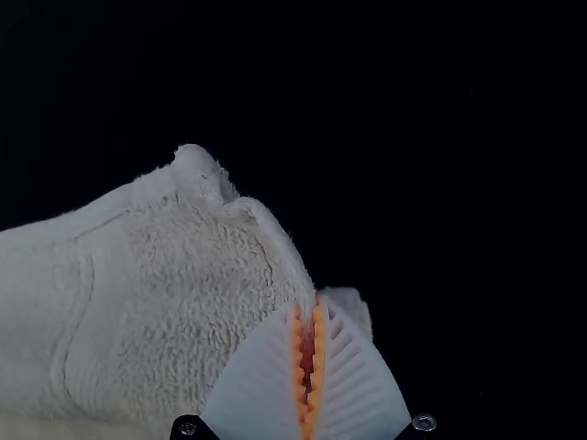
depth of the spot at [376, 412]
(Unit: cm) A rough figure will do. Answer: 9 cm.
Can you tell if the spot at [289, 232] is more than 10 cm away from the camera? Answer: Yes.
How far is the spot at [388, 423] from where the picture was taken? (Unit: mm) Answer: 88 mm.
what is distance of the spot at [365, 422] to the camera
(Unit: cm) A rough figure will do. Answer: 9 cm.
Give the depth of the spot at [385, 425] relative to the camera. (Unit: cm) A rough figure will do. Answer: 9 cm.
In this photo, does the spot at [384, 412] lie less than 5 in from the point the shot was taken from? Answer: Yes.
